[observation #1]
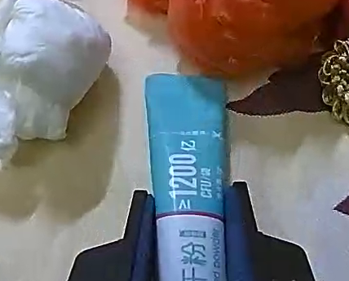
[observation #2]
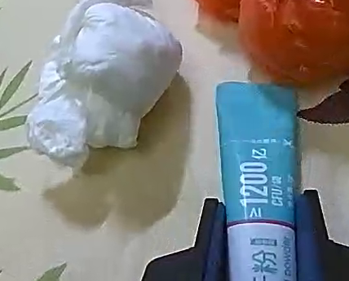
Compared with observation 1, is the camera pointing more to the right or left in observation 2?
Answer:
Left.
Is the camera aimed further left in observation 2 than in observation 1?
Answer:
Yes.
